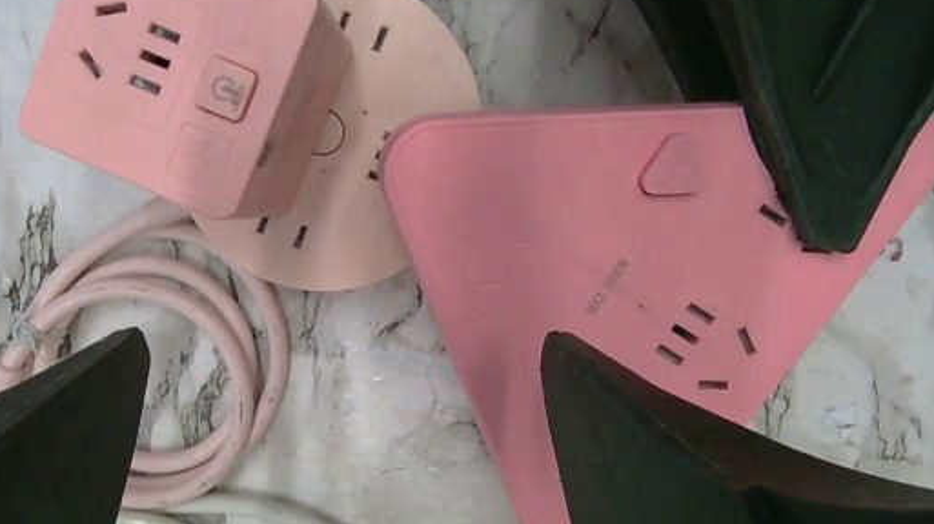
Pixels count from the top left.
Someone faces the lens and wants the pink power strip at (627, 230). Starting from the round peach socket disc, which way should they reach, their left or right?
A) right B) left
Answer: B
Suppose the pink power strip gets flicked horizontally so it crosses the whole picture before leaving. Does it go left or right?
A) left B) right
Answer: A
